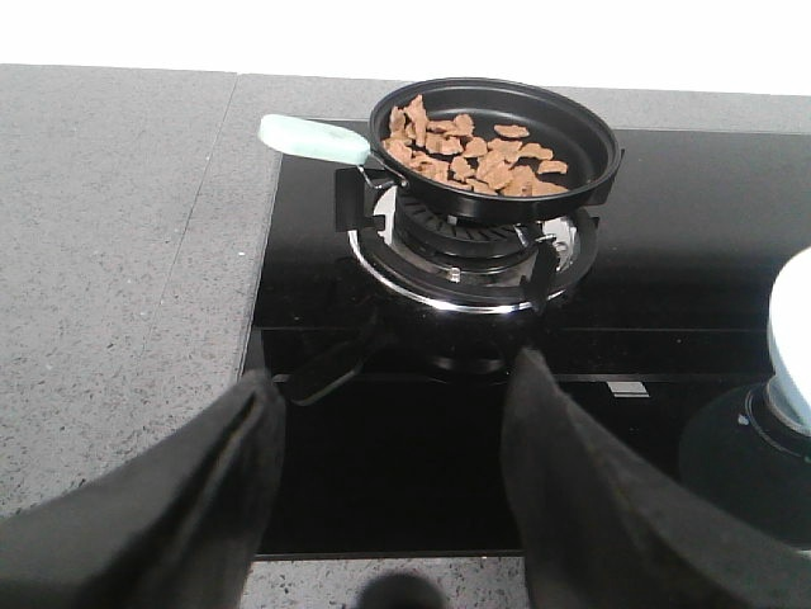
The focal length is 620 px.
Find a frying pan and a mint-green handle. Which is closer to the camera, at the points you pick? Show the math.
Frying pan: at (561, 126), depth ≈ 45.4 cm
Mint-green handle: at (294, 136), depth ≈ 33.0 cm
Compare the depths: 33.0 < 45.4
Closer to the camera: mint-green handle
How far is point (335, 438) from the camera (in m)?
0.329
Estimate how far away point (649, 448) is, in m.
0.336
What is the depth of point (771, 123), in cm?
65.0
